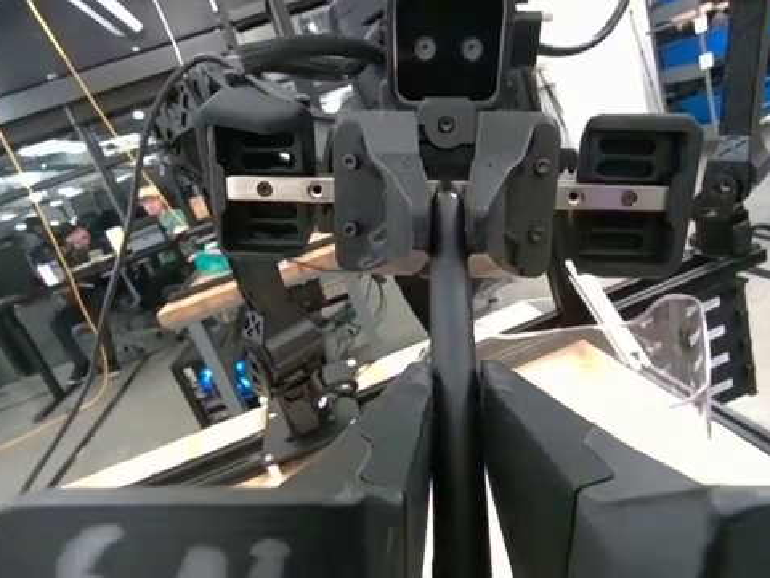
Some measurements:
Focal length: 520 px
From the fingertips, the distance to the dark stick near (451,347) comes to 0.9 cm.
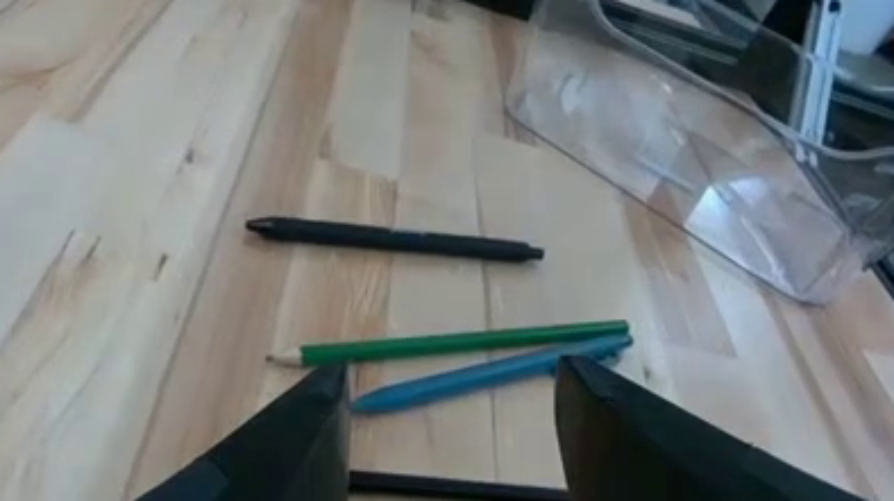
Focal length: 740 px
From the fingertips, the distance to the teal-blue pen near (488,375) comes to 18.9 cm.
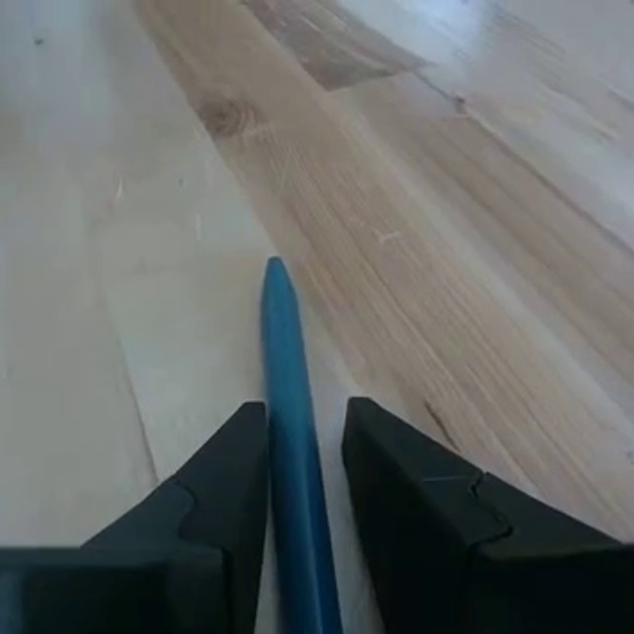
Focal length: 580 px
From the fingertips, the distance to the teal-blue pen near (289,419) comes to 3.1 cm.
